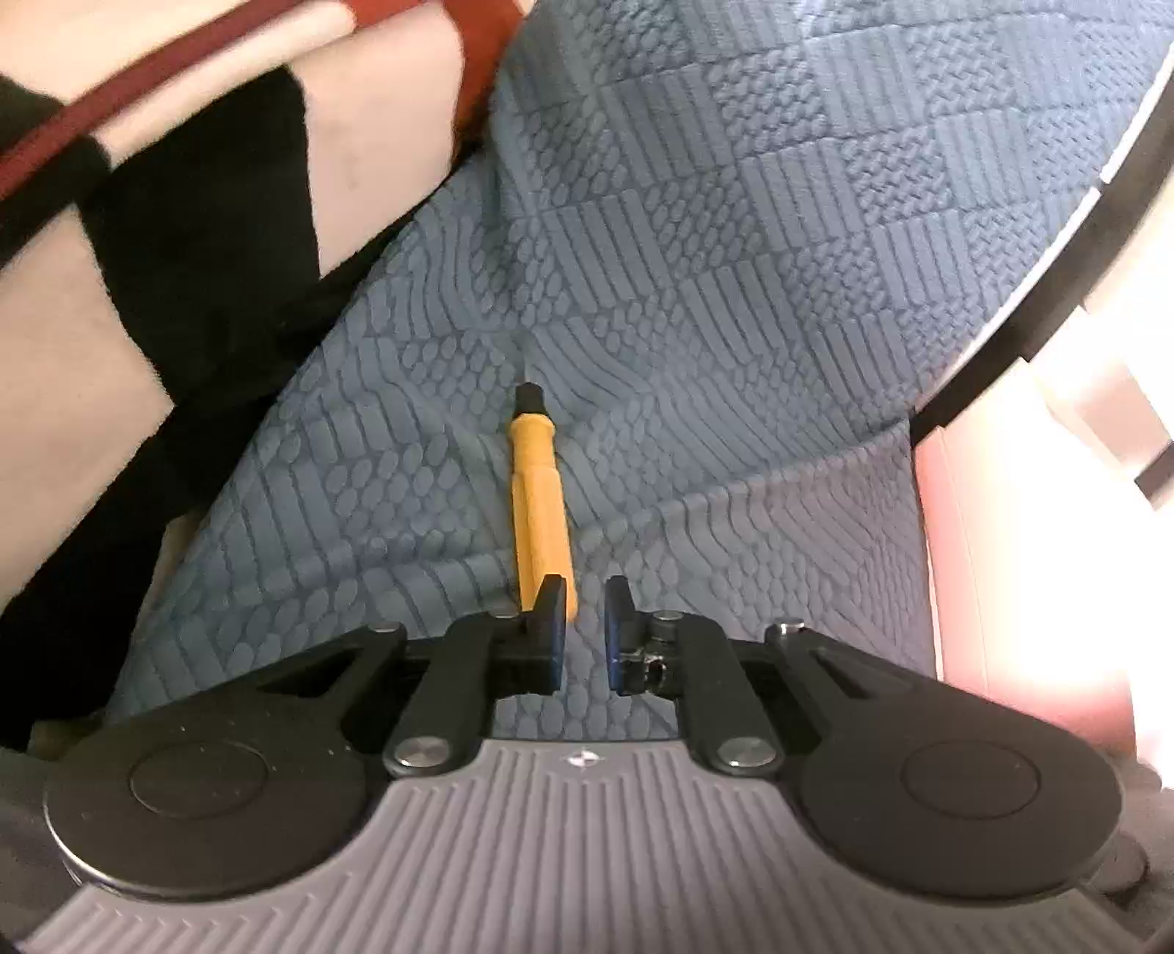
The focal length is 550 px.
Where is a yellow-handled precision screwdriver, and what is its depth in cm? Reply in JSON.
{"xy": [540, 511], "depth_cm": 19.4}
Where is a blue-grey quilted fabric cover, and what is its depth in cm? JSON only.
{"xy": [735, 227], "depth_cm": 30.2}
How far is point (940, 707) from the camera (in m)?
0.060
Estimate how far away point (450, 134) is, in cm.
26.0
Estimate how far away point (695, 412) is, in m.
0.295
